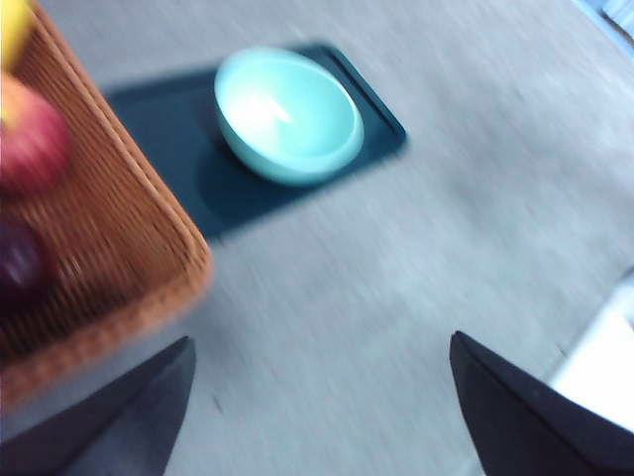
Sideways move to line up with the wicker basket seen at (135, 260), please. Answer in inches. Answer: 5.1 to the left
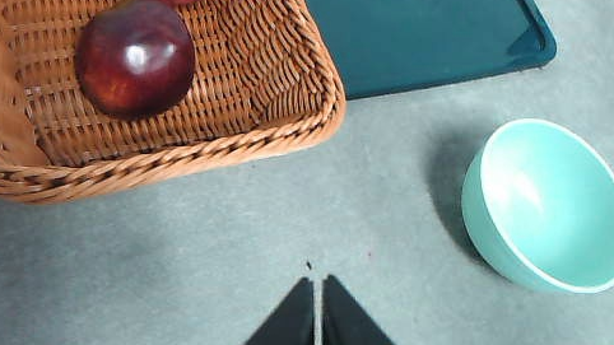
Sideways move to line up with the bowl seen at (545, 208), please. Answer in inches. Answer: 6.8 to the right
